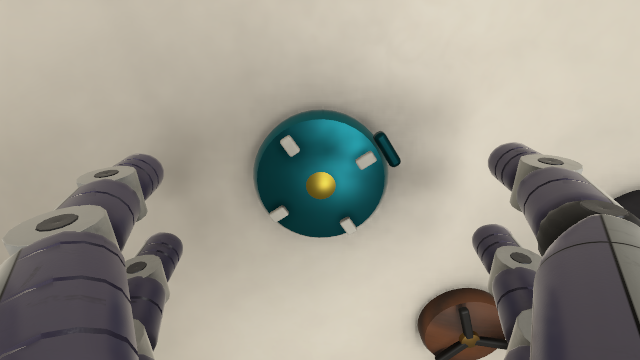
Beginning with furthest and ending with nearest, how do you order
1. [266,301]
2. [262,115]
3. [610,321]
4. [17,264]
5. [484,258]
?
1. [266,301]
2. [262,115]
3. [484,258]
4. [17,264]
5. [610,321]

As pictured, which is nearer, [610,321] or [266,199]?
[610,321]

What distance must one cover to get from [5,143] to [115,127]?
0.349ft

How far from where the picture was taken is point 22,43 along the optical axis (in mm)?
239

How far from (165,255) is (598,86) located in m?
0.37

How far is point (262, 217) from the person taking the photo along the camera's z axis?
0.30 meters

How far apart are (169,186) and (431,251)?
0.28 m

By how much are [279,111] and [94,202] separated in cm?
16.6

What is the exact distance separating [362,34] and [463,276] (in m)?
0.27

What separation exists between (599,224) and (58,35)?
0.36 m

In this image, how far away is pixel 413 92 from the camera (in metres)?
0.25

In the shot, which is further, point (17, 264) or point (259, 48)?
point (259, 48)

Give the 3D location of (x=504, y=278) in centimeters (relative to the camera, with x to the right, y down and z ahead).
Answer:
(10.1, 5.4, 16.0)

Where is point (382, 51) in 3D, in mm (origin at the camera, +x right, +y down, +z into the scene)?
(51, -106, 241)

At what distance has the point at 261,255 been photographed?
0.32m

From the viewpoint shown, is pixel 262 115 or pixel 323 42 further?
pixel 262 115

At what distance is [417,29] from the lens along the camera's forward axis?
23.5 cm

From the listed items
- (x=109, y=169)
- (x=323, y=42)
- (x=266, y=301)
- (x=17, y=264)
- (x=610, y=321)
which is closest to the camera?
(x=610, y=321)

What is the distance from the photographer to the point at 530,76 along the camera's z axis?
24.8cm

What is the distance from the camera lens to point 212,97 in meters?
0.26

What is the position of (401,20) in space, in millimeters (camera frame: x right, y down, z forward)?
(65, -127, 233)

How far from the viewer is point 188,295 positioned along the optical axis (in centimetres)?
33.7

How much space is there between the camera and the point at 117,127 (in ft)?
0.87
